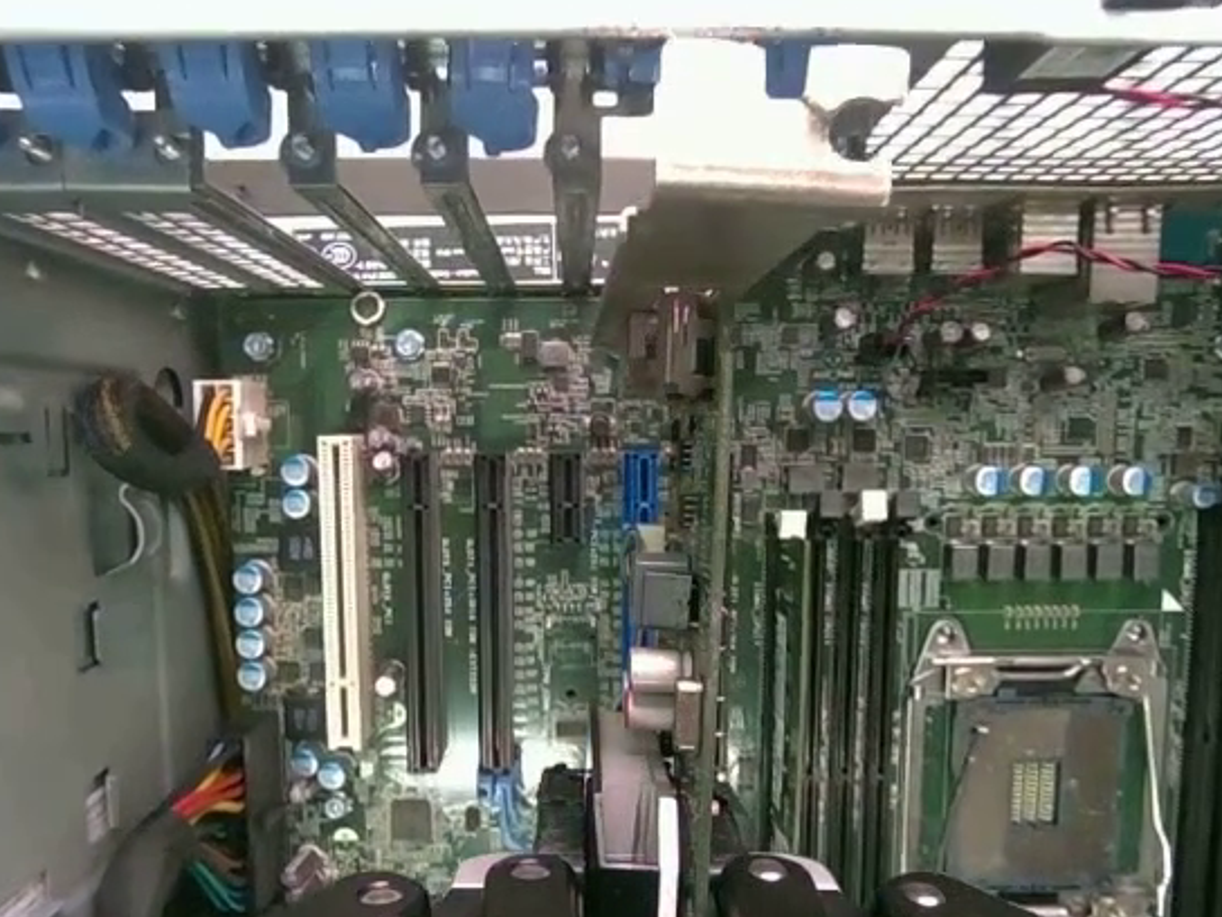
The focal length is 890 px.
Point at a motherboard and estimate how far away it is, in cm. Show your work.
Location: (978, 484)
Opposite edges: (241, 562), (1195, 598)
Size in the image = √((1195 − 241)² + (598 − 562)²) = 955 px
Actual size ≈ 27.1 cm
Distance from the camera = focal length × actual size / size in the image = 890 × 27.1 / 955 = 25.3 cm
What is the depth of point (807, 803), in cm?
25.3
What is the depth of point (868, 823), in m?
0.256
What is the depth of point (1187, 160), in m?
0.189
